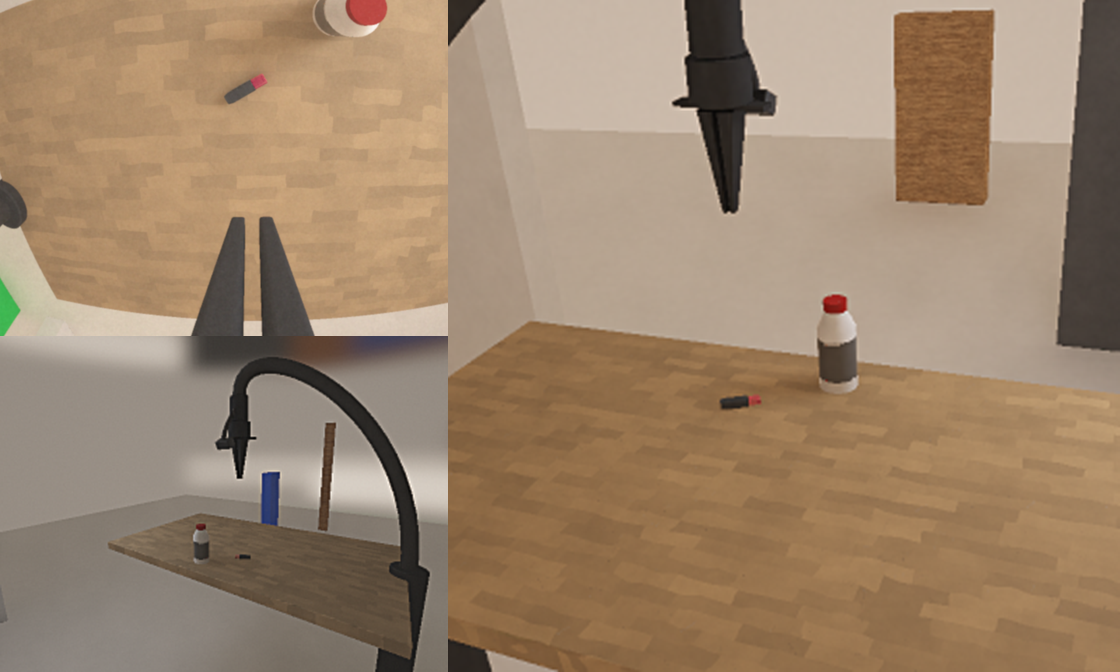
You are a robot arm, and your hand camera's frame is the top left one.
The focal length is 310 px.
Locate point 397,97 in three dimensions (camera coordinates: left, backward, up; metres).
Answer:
(-0.206, -0.319, 0.086)

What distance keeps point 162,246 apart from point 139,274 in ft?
0.283

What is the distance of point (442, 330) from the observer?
1653 mm

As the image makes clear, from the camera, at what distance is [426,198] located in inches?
14.50

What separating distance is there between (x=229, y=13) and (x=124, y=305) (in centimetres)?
53.0

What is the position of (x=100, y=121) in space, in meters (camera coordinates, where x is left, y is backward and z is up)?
(0.164, -0.380, 0.060)

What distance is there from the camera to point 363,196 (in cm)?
37.9

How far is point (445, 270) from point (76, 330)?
2.558 meters

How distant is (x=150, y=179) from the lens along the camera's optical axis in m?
0.406

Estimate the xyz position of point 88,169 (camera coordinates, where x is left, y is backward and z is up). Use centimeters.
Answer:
(19.6, -41.3, -0.2)

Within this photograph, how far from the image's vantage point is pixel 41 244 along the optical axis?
497 mm

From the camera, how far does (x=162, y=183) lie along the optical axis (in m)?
0.406

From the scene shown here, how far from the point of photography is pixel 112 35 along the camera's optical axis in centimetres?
33.1

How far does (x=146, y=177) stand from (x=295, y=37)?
258 mm

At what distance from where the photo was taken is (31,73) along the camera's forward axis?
1.186ft

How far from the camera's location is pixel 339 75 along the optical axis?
1.049ft
